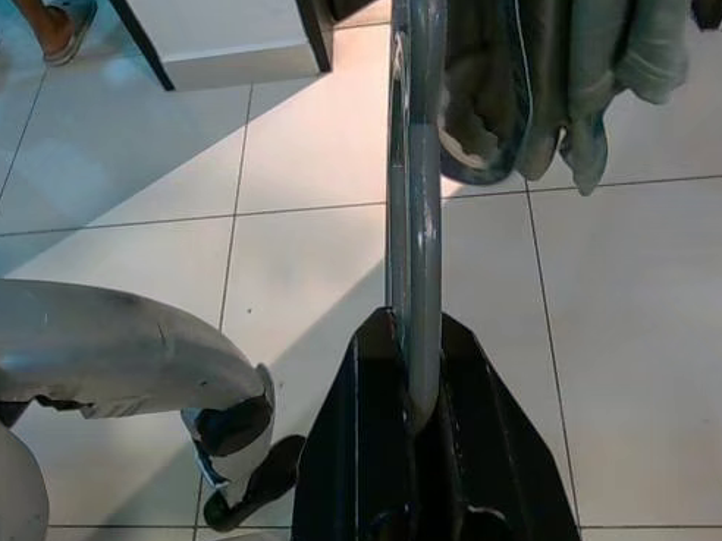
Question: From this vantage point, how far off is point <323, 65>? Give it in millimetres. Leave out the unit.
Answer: 1143

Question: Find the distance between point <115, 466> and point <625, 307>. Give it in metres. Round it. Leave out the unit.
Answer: 0.80

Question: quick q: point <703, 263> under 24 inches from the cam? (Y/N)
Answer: N.

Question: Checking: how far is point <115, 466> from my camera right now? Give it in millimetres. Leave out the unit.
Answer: 912

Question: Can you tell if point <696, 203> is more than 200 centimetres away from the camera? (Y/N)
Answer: N.

